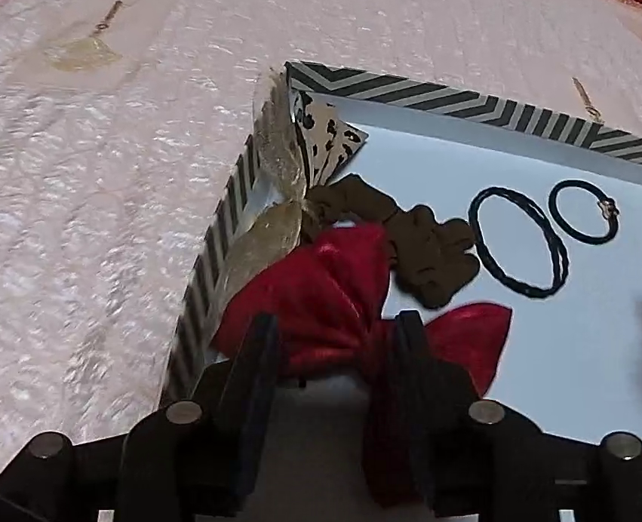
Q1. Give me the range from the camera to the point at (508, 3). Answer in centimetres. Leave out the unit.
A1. 37.2

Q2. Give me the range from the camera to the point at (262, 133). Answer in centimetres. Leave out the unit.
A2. 19.6

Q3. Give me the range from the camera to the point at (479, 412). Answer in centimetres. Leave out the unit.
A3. 7.9

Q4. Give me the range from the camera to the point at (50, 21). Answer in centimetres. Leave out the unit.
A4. 30.3

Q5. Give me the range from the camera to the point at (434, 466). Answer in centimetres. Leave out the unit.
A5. 7.1

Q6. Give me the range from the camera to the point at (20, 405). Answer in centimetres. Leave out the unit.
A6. 15.9

